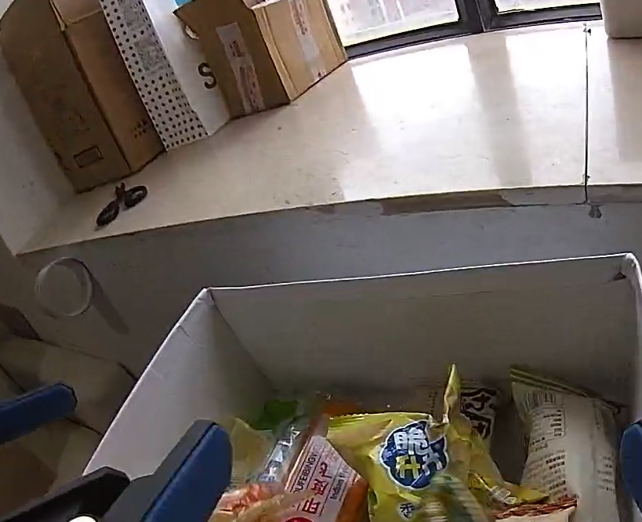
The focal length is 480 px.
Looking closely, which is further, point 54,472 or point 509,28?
point 54,472

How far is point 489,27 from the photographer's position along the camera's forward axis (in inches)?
27.89

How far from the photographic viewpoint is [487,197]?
0.293m

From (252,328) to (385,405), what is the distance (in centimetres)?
11.3

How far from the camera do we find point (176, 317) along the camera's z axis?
0.586 metres

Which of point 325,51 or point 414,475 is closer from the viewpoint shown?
point 414,475

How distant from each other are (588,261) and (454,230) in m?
0.111

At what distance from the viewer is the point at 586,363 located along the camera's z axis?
24.8 centimetres

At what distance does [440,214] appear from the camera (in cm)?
31.5

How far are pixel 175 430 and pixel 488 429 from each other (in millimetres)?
207

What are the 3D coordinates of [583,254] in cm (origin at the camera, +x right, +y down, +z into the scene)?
(16.9, -0.6, 28.0)

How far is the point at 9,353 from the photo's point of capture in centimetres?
108.0

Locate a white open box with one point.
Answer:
(415,272)

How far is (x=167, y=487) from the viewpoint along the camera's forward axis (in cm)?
8.4

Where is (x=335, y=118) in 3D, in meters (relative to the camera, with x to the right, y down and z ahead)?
(0.013, -0.164, 0.543)

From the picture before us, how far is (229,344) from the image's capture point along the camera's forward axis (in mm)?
364

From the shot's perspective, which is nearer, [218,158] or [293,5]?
[218,158]

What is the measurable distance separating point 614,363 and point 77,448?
1.010 metres
